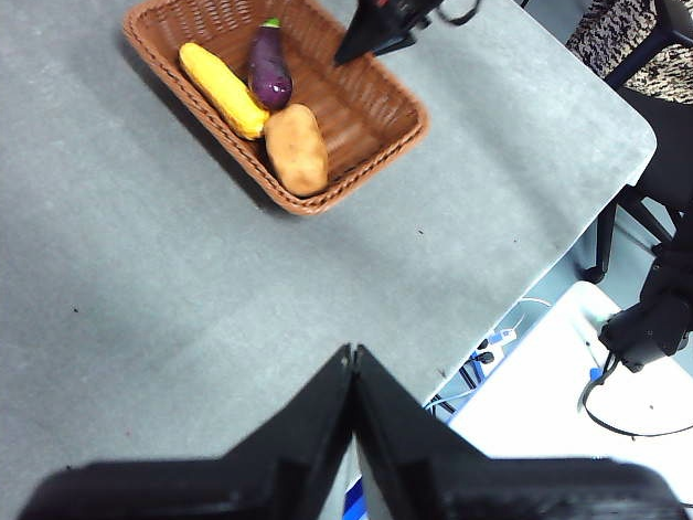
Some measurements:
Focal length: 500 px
- farther one between the point at column 458, row 422 and the point at column 486, row 200: the point at column 486, row 200
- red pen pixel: red pen not visible
- 3D dist the point at column 348, row 398 to the point at column 385, row 38: 45 centimeters
- depth at the worktop located at column 157, row 326: 43 centimeters
